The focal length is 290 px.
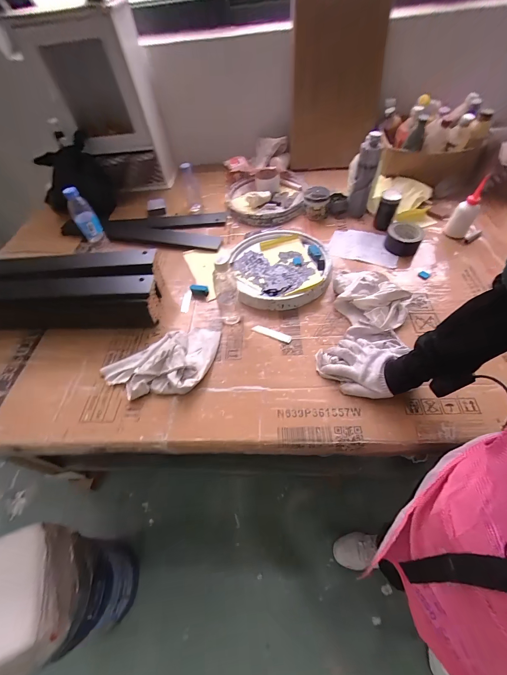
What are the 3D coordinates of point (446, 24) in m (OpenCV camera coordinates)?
(0.648, -1.052, 0.972)

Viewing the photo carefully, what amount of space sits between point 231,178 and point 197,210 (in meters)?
0.186

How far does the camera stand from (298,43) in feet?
2.455

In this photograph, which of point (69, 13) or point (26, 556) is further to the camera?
point (69, 13)

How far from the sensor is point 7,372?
2.198 feet

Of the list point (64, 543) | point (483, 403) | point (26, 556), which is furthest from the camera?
point (64, 543)

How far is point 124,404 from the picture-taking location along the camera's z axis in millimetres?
607

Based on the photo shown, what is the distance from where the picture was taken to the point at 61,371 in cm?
67.1

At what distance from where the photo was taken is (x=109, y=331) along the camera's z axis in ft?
2.416

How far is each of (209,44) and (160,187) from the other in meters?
0.478

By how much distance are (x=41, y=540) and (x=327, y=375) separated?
726 mm

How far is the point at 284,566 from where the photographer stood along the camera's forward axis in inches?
39.17

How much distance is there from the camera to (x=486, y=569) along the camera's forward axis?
1.021 feet

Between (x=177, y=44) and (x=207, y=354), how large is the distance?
911 millimetres

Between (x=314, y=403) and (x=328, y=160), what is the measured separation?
110.2 cm

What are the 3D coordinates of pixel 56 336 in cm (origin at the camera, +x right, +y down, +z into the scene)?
(-50.0, -0.2, 73.3)

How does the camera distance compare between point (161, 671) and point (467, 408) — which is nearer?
point (467, 408)

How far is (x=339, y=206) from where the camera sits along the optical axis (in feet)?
3.000

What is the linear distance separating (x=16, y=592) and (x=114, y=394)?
16.69 inches

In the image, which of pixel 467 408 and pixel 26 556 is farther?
pixel 26 556

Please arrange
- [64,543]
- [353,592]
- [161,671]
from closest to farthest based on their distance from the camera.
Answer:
[64,543] → [353,592] → [161,671]

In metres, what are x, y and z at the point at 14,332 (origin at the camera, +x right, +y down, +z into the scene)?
(-0.602, -0.013, 0.729)

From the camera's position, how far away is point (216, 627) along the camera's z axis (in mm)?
904
